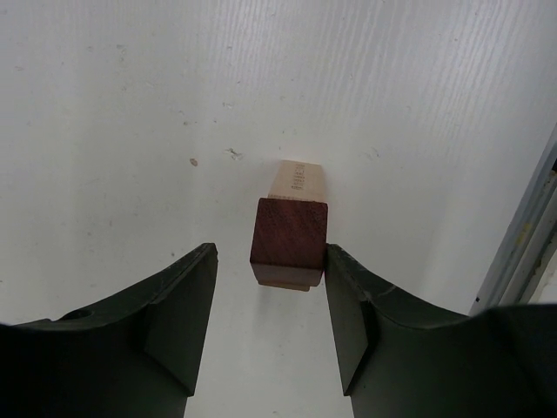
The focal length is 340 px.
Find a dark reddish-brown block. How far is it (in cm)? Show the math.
Location: (289, 244)
Edges: (253, 239), (325, 247)
Size in the image = sqrt((325 - 253)^2 + (247 - 239)^2) = 72 px
Real size ≈ 2.9 cm
Depth = focal length * real size / size in the image = 340 * 2.9 / 72 = 13.7 cm
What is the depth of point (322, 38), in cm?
18.8
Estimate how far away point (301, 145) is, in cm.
20.9
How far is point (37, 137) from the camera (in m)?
0.22
